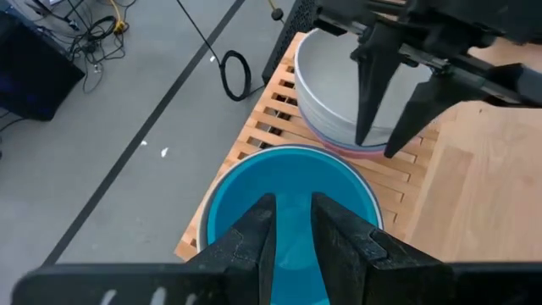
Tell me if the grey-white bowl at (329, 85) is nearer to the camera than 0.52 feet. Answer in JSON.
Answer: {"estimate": false}
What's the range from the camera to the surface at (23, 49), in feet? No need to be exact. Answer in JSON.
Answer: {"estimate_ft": 5}
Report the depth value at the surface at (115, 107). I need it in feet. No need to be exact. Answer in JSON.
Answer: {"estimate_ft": 6}
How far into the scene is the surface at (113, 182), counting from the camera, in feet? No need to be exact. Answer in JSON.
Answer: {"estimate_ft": 5}
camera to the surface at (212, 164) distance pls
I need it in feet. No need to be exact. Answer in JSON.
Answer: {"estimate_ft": 5}
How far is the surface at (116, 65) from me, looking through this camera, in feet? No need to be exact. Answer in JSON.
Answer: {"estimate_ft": 7}
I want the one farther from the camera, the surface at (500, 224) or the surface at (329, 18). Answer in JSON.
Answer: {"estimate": "surface at (500, 224)"}
